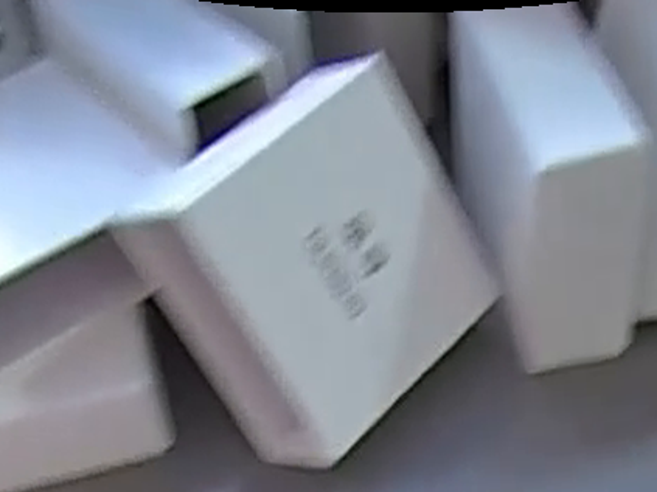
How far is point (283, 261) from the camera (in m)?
0.382
